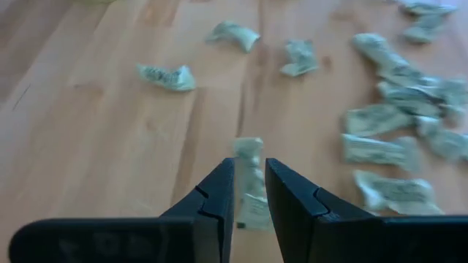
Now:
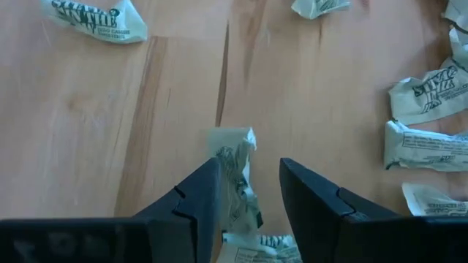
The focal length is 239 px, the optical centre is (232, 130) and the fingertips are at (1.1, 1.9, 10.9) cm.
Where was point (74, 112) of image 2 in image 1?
[151, 129]
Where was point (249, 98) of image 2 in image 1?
[257, 121]
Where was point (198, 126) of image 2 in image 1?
[226, 137]
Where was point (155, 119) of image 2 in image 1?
[199, 134]
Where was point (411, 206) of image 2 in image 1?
[360, 182]
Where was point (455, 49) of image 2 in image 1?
[385, 93]
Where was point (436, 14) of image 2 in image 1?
[372, 73]
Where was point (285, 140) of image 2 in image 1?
[279, 146]
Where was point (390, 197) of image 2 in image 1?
[348, 180]
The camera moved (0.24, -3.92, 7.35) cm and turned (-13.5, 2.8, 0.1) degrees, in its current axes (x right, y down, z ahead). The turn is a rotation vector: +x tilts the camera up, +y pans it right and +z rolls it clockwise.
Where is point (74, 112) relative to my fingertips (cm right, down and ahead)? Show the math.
Match in image 1: (151, 129)
Lens distortion: small
Corrected for the turn = (151, 129) rotated by (13.5, -2.8, -0.1) degrees = (135, 71)
Parallax in x = 135 - 74 = 61 px
Pixels from centre = 135 - 232 = -97 px
Depth = (focal length · move right - pixels from centre · move ahead) / parallax = (239 · 0.24 - (-97) · 7.35) / 61 = (57.36 - (-712.95)) / 61 = 770.31 / 61 = 12.6 cm
Right of the camera = (x - centre x) · depth / focal length = (74 - 232) · 12.6 / 239 = -8.3 cm
Down from the camera = (y - centre y) · depth / focal length = (112 - 130) · 12.6 / 239 = -0.9 cm
From the fingertips = (right, down, depth) - fingertips = (-8.3, -0.9, 12.6) - (1.1, 1.9, 10.9) = (-9.4, -2.8, 1.7) cm
If I closed now, would that point be between the fingertips? no
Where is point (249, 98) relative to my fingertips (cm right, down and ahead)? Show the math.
Match in image 1: (257, 121)
Lens distortion: small
Corrected for the turn = (257, 121) rotated by (13.5, -2.8, -0.1) degrees = (246, 63)
Parallax in y = 63 - 98 = -35 px
Pixels from centre = 63 - 130 = -67 px
Depth = (focal length · move down - pixels from centre · move ahead) / parallax = (239 · (-3.92) - (-67) · 7.35) / (-35) = (-936.88 - (-492.45)) / (-35) = -444.43 / (-35) = 12.7 cm
Right of the camera = (x - centre x) · depth / focal length = (249 - 232) · 12.7 / 239 = 0.9 cm
Down from the camera = (y - centre y) · depth / focal length = (98 - 130) · 12.7 / 239 = -1.7 cm
From the fingertips = (right, down, depth) - fingertips = (0.9, -1.7, 12.7) - (1.1, 1.9, 10.9) = (-0.2, -3.6, 1.8) cm
If I closed now, would that point be between the fingertips? no
